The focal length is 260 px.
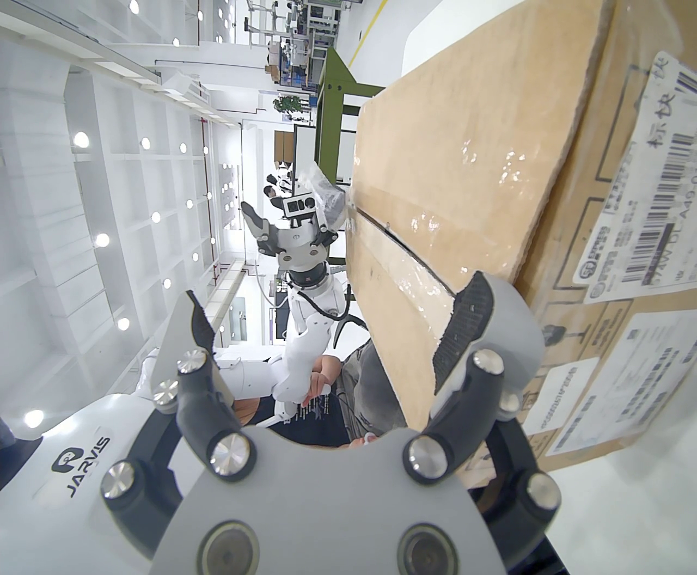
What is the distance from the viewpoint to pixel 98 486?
25.3cm

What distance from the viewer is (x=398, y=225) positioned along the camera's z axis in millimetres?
201

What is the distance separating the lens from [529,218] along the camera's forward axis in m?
0.083

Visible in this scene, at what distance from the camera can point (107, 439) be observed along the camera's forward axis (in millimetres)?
299

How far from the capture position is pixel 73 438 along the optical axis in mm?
291

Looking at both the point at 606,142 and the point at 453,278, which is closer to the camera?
the point at 606,142

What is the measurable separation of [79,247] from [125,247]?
0.649m

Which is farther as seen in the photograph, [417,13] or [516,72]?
[417,13]

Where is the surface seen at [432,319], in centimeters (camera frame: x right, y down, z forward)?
(5.5, 2.6, 15.0)

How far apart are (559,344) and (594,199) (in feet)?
0.187

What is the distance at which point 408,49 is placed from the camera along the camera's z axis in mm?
554

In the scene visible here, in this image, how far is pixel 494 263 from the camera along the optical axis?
0.099 m

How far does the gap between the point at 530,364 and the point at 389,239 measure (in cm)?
15.9

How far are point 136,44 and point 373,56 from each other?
12.839 feet

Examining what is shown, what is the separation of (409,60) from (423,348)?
0.662m

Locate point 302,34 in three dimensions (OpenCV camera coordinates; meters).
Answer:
(-0.631, -4.363, 4.461)

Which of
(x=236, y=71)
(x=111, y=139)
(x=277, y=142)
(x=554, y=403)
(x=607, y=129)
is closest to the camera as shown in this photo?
(x=607, y=129)

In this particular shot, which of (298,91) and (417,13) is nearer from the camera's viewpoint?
(417,13)

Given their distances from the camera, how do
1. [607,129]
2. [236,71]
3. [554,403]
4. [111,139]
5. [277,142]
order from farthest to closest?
[236,71] > [111,139] > [277,142] > [554,403] > [607,129]

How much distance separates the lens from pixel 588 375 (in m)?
0.108

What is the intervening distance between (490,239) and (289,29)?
634.4cm

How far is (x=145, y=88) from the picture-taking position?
174.07 inches

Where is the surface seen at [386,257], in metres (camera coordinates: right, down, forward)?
(0.043, -0.015, 0.228)
